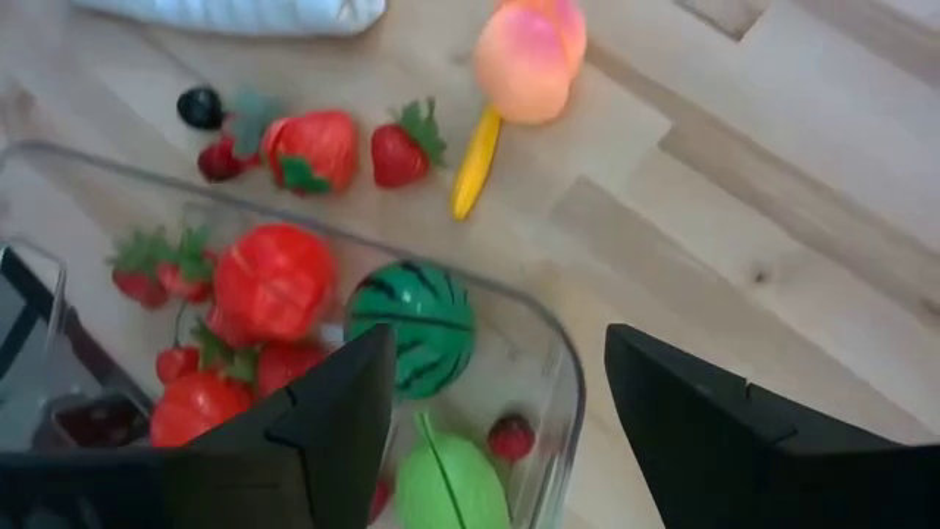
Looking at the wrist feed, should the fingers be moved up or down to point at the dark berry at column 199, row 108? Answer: Up, in the image.
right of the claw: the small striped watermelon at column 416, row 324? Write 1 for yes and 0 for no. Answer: 0
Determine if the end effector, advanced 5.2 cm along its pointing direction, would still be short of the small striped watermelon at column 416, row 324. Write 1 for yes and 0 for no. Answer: 1
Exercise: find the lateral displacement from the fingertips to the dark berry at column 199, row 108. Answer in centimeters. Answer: About 16.7 cm left, I think.
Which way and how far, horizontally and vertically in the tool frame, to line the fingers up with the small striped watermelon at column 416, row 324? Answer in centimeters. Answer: It's 3.2 cm left and 3.7 cm down in the gripper's frame.
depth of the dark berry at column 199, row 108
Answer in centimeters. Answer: 27.3 cm, roughly.
